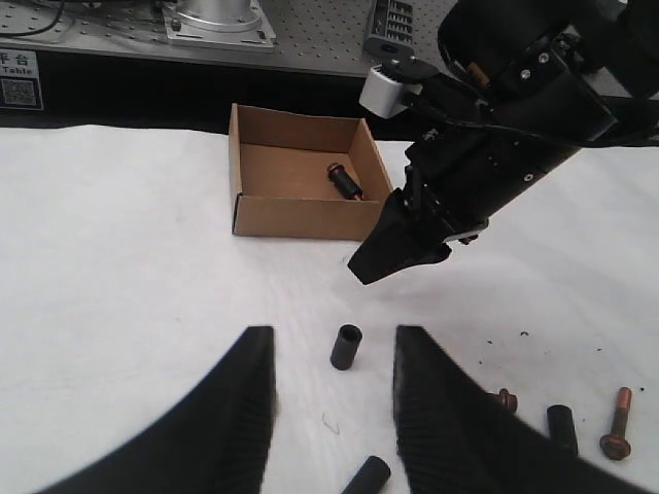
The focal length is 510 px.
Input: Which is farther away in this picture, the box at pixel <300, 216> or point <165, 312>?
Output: The box at pixel <300, 216>
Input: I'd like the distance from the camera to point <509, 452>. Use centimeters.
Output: ~6.9 centimeters
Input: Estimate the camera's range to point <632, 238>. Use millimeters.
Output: ~614 millimeters
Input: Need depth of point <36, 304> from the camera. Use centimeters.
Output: ~37.2 centimeters
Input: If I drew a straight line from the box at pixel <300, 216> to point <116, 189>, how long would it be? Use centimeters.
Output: ~17.3 centimeters
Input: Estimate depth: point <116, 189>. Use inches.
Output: ~18.7 inches
